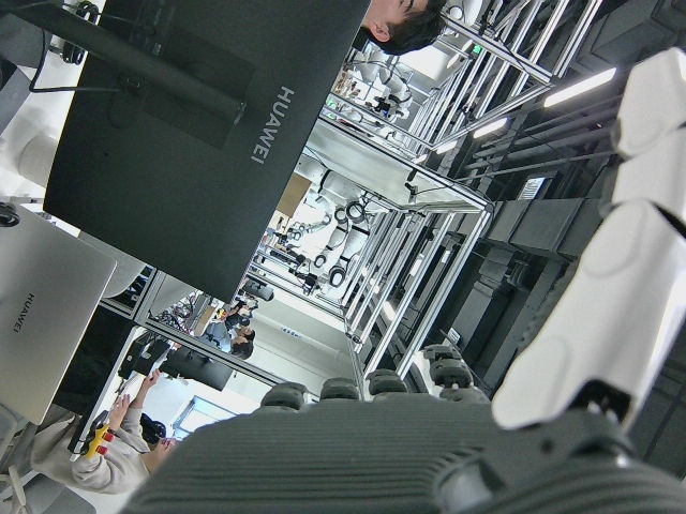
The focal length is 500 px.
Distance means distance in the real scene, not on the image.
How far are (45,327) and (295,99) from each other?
22.24 inches

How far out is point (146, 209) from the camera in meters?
0.71

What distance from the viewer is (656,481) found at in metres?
0.08

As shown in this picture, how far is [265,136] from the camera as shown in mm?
674

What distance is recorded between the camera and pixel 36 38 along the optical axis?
0.70 meters

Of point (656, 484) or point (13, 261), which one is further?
point (13, 261)

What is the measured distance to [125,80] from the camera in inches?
26.50

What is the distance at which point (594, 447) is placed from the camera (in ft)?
0.28

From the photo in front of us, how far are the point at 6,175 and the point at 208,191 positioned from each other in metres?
0.38

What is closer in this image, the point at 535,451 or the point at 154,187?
the point at 535,451

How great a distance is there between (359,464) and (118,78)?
718 millimetres

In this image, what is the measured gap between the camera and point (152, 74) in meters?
0.59

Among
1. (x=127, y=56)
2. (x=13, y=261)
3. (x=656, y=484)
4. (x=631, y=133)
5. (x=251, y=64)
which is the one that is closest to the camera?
(x=656, y=484)

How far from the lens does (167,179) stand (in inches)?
27.42

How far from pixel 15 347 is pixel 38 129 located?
37.1 cm

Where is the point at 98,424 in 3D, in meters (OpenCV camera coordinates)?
(-1.143, 0.761, 2.296)

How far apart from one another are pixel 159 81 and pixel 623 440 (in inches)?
24.61

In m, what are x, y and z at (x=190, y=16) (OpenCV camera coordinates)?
(-0.202, -0.319, 0.648)

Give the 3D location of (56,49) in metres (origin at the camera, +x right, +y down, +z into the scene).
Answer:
(-0.447, -0.328, 0.767)

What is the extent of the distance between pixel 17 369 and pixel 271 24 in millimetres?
699

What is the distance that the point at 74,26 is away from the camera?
0.57 m

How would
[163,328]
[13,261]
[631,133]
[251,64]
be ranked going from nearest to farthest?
[631,133], [251,64], [13,261], [163,328]

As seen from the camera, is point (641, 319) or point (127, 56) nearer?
point (641, 319)
